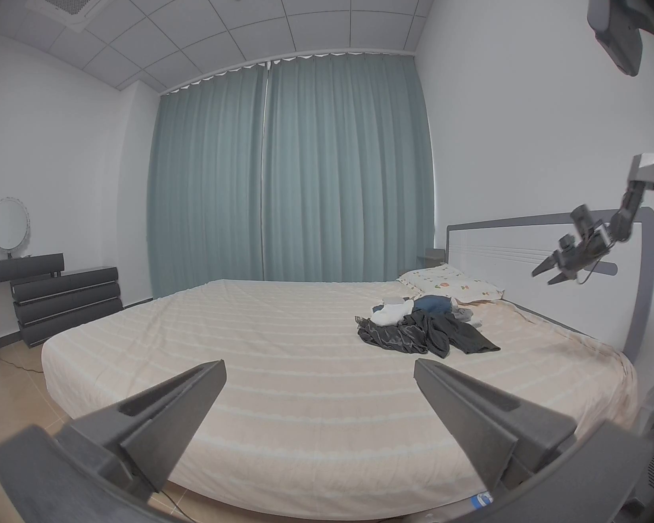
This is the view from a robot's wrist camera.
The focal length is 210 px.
**How long would a straight line from the spot at (439,210) to the spot at (313,238) be? (Unit: m) Roughly is fine.**
1.2 m

**How long would a straight line from the spot at (302,215) to the spot at (155,351) be? (Unit: m) Roughly is fine.**
1.7 m

**How long would a straight line from the spot at (399,104) to the spot at (357,383) be? (Unit: m) Roughly is fine.**
2.4 m

**Please report the distance between the lens and the spot at (302,215). (Unit: m) Roughly is fine.**
1.9 m

**From the viewpoint of this shot, is the spot at (155,351) under 0.23 m away? (Y/N)**
N

